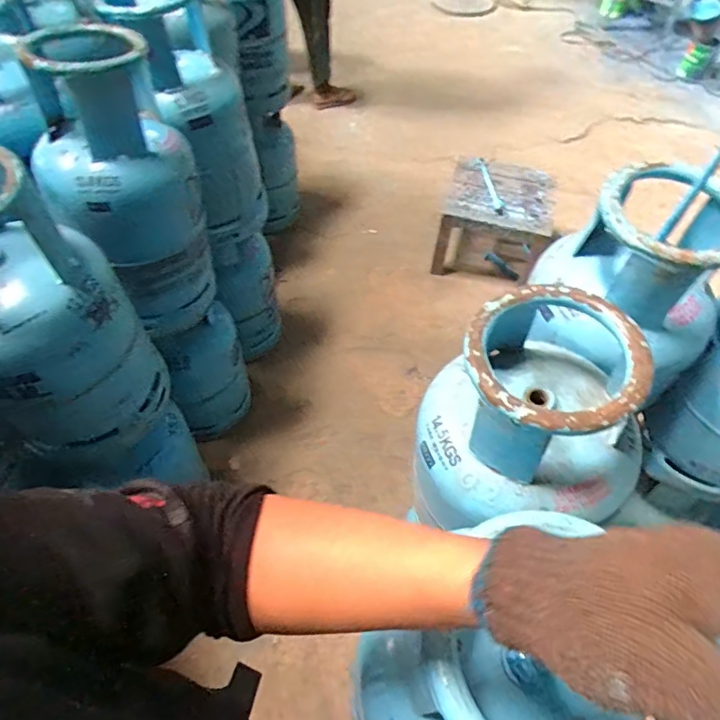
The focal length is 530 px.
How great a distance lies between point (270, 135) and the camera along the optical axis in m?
2.016

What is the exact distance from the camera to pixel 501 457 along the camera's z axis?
645mm

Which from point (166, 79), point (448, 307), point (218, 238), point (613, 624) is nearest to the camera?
point (613, 624)

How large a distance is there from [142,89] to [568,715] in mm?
1090

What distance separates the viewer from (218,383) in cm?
153.4

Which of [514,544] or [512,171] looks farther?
[512,171]

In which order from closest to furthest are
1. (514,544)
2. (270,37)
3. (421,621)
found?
1. (514,544)
2. (421,621)
3. (270,37)

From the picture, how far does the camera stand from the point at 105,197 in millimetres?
958

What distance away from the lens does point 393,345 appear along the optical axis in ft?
6.465

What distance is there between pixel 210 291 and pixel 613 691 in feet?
3.952

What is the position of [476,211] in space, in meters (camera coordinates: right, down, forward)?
(0.436, -0.553, 1.984)

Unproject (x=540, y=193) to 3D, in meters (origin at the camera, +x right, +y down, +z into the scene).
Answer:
(0.683, -0.632, 2.010)

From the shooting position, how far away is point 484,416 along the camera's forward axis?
616 mm

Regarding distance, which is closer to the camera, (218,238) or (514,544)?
(514,544)

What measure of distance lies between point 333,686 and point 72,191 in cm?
125.9

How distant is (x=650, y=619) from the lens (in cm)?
20.7

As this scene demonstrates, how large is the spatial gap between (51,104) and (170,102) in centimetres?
22.1

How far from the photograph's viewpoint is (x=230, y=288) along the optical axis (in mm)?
1504

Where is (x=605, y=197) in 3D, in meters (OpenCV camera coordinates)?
(0.347, -0.229, 0.746)

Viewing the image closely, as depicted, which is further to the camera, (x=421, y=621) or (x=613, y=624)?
(x=421, y=621)

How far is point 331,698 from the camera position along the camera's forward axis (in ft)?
4.251

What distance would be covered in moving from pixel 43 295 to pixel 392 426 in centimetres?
116.5

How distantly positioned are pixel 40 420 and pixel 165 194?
17.98 inches
